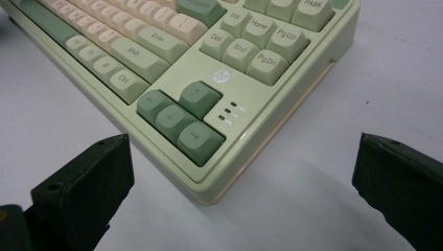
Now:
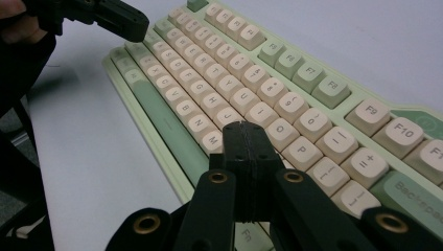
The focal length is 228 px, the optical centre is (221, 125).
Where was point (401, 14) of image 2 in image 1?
out of view
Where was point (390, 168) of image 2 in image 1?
out of view
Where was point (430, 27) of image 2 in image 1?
out of view
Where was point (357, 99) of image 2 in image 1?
out of view
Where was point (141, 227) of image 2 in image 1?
on the gripper
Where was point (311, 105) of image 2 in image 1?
out of view
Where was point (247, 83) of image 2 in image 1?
out of view
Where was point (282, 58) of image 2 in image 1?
out of view
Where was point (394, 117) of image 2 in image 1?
out of view
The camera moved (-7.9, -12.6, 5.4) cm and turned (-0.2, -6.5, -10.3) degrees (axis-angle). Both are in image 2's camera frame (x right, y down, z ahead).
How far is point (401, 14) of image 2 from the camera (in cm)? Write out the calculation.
Match in image 1: out of view, so can't triangulate
Depth by eye: about 22.7 cm
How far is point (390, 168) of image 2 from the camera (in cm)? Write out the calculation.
Match in image 1: out of view, so can't triangulate
Depth by eye: about 12.5 cm
